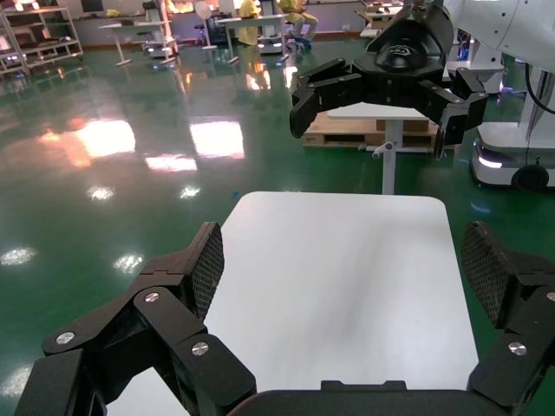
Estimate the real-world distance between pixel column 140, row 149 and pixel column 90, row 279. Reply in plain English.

Pixel column 140, row 149 and pixel column 90, row 279 are 1.76 meters apart.

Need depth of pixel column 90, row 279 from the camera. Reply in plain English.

The estimated depth of pixel column 90, row 279 from the camera is 2.34 meters.

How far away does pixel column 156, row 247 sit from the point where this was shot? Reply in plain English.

The camera's distance to pixel column 156, row 247 comes out to 2.54 meters.

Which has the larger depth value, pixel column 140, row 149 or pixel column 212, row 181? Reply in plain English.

Of pixel column 140, row 149 and pixel column 212, row 181, the one farther from the camera is pixel column 140, row 149.

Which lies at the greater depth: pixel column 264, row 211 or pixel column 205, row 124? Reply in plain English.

Between pixel column 264, row 211 and pixel column 205, row 124, the one lying at greater depth is pixel column 205, row 124.

